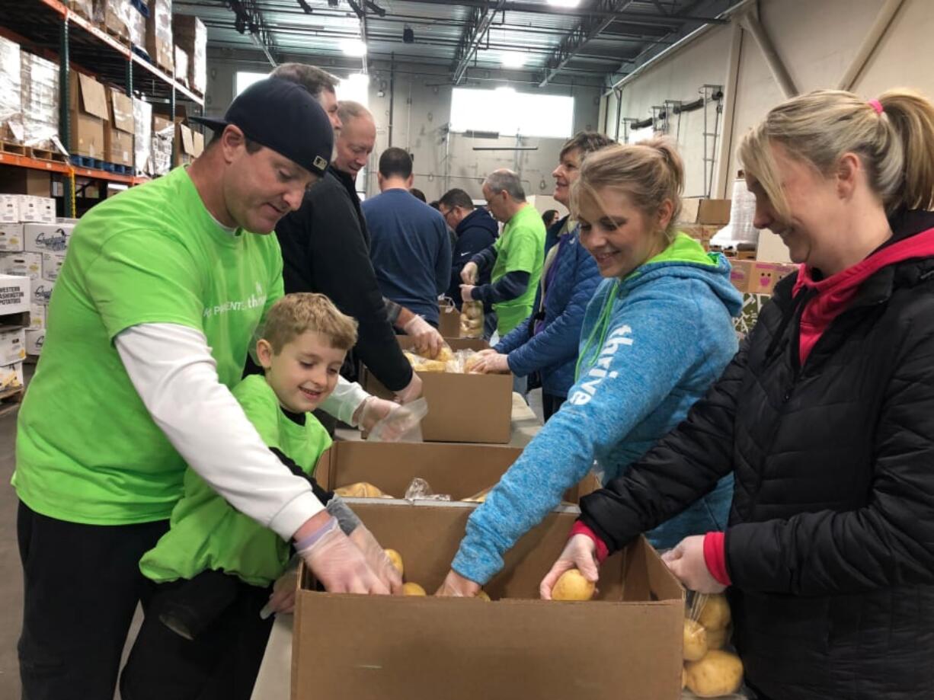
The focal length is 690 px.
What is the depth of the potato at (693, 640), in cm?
101.3
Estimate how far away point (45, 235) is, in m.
5.062
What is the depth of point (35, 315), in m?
5.125
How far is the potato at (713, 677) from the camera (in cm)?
100.5
